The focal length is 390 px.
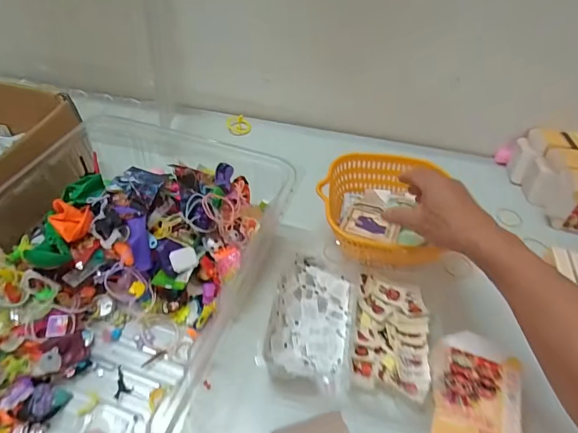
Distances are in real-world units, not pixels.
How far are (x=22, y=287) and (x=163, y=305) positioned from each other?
0.561 ft

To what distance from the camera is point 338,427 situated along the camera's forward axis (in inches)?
13.27

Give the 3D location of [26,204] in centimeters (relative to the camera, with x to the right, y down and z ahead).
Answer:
(-34.6, -1.6, 51.6)

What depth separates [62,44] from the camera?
0.840 metres

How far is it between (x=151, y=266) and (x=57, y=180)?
0.196 m

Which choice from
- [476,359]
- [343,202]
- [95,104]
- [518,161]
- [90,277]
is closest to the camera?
[476,359]

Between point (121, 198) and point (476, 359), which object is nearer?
point (476, 359)

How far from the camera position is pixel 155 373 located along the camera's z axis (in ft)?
1.563

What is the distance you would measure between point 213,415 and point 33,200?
366 millimetres

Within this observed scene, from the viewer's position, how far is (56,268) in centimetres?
48.6

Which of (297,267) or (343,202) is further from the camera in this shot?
(343,202)

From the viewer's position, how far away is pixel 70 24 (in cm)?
80.8

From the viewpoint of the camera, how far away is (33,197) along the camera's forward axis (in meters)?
0.525

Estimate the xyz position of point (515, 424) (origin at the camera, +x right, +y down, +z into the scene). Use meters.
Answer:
(0.237, 0.217, 0.408)

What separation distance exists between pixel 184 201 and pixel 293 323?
0.710 feet

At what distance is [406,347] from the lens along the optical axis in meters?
0.493

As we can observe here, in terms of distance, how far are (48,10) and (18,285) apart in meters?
0.607

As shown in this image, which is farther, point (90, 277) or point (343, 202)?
point (343, 202)

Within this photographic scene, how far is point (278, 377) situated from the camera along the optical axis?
1.521 feet

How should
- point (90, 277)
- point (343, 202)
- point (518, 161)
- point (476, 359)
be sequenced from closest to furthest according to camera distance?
point (476, 359) < point (90, 277) < point (343, 202) < point (518, 161)

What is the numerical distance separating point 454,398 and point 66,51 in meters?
0.962

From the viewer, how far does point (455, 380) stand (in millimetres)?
435

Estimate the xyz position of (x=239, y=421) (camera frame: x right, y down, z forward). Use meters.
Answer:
(-0.056, 0.232, 0.443)
